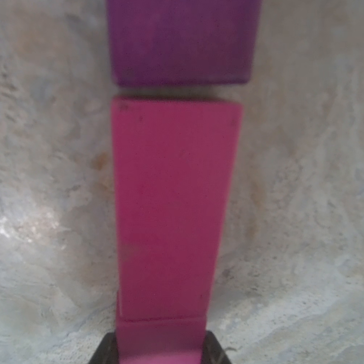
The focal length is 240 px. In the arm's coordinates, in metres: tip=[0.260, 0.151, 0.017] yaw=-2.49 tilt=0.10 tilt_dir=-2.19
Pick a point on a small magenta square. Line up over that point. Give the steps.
Small magenta square: pixel (159, 353)
Where the gripper would land: (160, 339)
Offset right in the picture ≈ -0.001 m
Offset up in the picture ≈ 0.004 m
Picture right, in the arm's axes = (cos(yaw), sin(yaw)) = (cos(-2.49), sin(-2.49)) = (-0.795, -0.606)
Picture up, in the arm's axes = (-sin(yaw), cos(yaw)) = (0.606, -0.795)
Move = offset right × picture right + offset up × picture up = -0.001 × (-0.795, -0.606) + 0.004 × (0.606, -0.795) = (0.003, -0.003) m
Target = tip + move = (0.260, 0.151) + (0.003, -0.003) = (0.263, 0.148) m
Length of the move = √(0.003² + (-0.003)²) = 0.004 m
Already lined up (within 0.02 m)? 0.004 < 0.02, so yes
